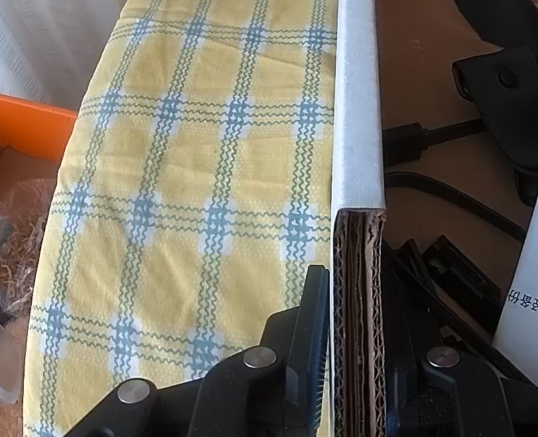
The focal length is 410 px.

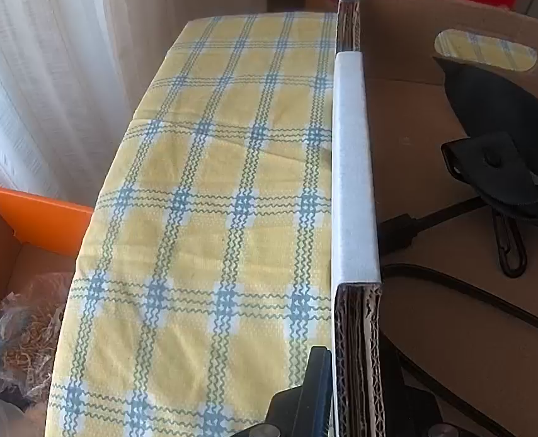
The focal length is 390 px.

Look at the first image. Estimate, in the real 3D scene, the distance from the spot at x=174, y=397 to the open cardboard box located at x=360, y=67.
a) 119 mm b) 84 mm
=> b
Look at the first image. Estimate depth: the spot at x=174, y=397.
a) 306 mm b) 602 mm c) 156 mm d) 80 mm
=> d
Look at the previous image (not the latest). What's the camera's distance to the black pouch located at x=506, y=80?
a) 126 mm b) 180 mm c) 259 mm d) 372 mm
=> a
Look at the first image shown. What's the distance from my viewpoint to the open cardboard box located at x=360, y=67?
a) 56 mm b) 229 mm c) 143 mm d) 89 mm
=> d
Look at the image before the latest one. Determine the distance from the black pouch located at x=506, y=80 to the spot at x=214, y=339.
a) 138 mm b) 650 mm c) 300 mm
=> a
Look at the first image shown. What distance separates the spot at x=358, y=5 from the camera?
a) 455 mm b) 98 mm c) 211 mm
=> b
